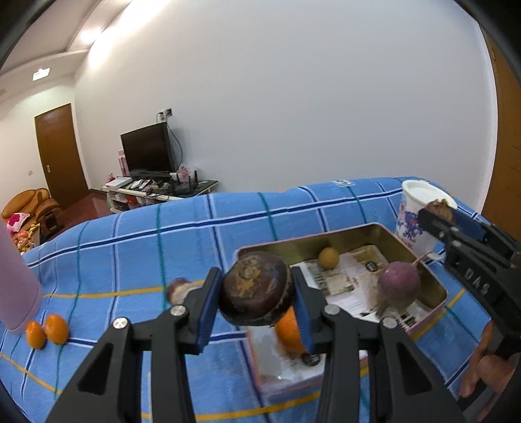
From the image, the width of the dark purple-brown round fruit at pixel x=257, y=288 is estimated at 3.9cm.
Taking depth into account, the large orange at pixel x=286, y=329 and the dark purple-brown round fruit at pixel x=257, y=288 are 7.5cm apart.
